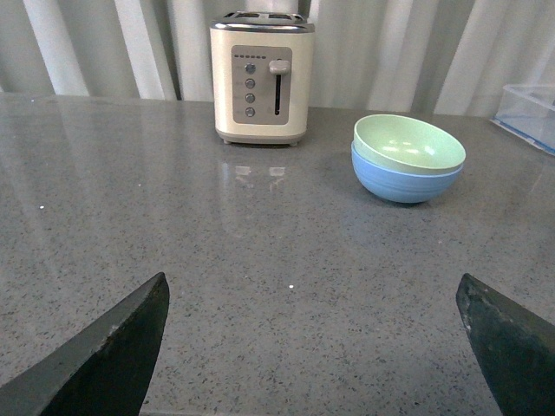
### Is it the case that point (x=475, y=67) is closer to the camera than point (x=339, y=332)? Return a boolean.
False

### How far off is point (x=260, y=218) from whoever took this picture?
About 39.6 cm.

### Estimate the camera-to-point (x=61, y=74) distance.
75.7 cm, roughly.

